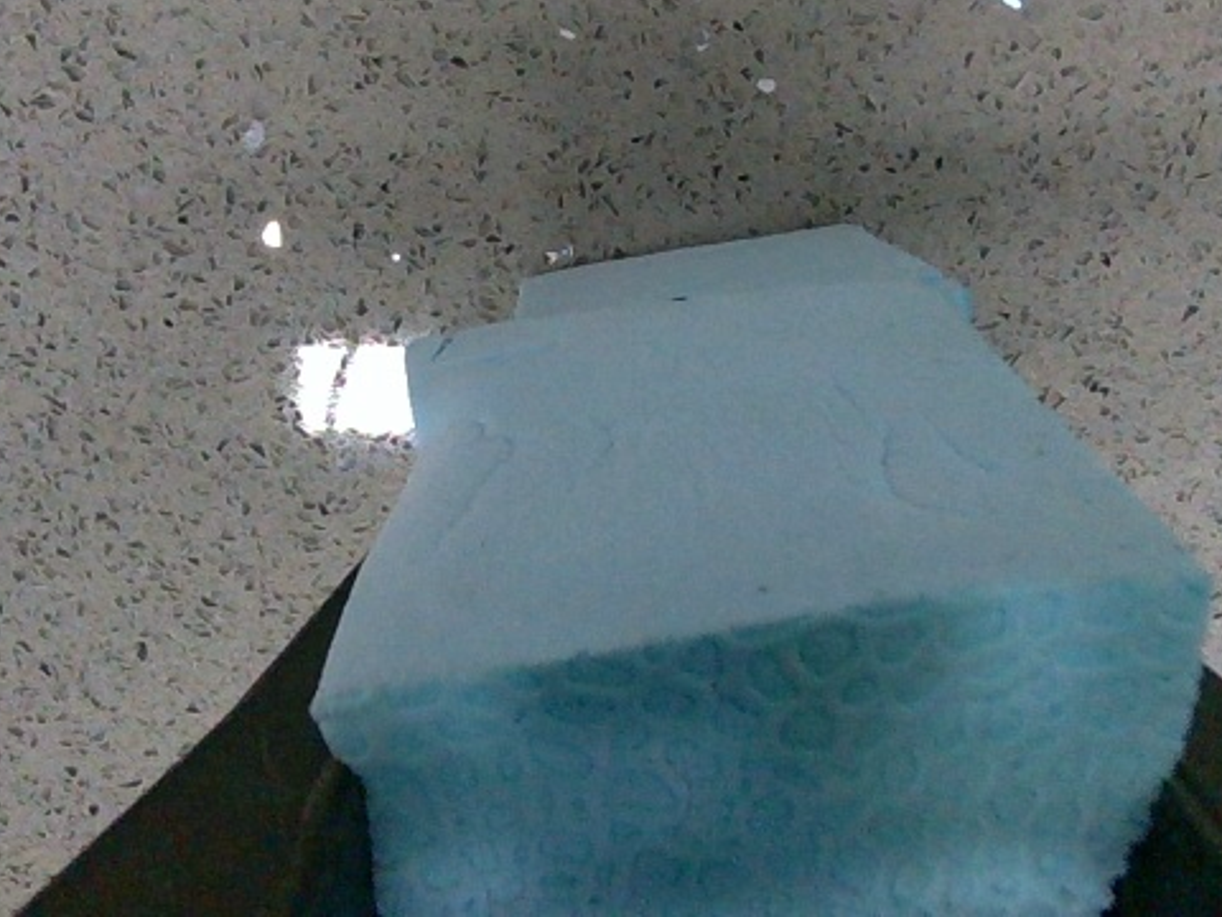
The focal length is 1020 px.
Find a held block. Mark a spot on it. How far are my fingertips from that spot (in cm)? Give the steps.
Where the fingertips would meet: pixel (712, 505), depth: about 10.2 cm
Held block: pixel (765, 561), depth: about 6.2 cm
Ahead = object depth - fingertip depth = 6.2 - 10.2 = -4.0 cm
Right of the fingertips: about -0.1 cm
Down from the fingertips: about -0.4 cm
Distance = sqrt(ahead^2 + right^2 + down^2) = sqrt((-4.0)^2 + (-0.1)^2 + (-0.4)^2) = 4.0 cm
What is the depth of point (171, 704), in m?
0.19
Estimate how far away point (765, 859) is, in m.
0.06
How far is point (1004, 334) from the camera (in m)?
0.19
